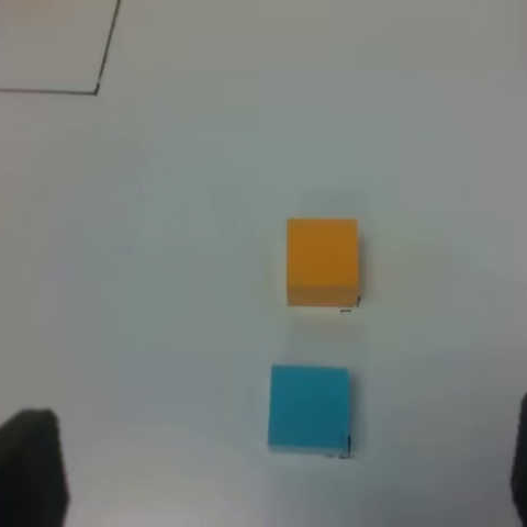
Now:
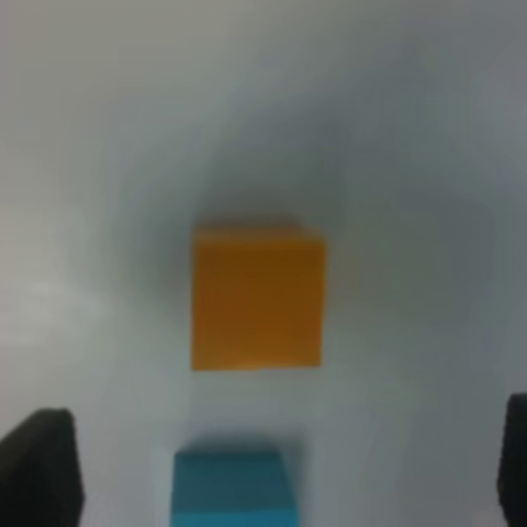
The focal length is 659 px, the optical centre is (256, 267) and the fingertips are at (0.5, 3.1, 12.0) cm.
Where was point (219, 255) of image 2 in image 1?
[299, 221]
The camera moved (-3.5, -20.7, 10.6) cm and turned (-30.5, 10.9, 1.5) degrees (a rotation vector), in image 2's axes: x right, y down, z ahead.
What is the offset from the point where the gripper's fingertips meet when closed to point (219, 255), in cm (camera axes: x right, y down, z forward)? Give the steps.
Match in image 1: (299, 221)
Lens distortion: small
Without the rotation = (299, 221) rotated by (30.5, -10.9, -1.5) degrees = (159, -188)
Parallax in y = -188 − 255 = -443 px
Pixels from centre = -188 − 267 = -455 px
Depth = (focal length × move down − pixels from centre × move ahead) / parallax = (659 × (-20.7) − (-455) × 10.6) / (-443) = (-13641.3 − (-4823)) / (-443) = -8818.3 / (-443) = 19.9 cm
Right of the camera = (x − centre x) × depth / focal length = (219 − 256) × 19.9 / 659 = -1.1 cm
Down from the camera = (y − centre y) × depth / focal length = (255 − 267) × 19.9 / 659 = -0.4 cm
Offset = (right, down, depth) − fingertips = (-1.1, -0.4, 19.9) − (0.5, 3.1, 12.0) = (-1.6, -3.5, 7.9) cm
Between the fingers? no
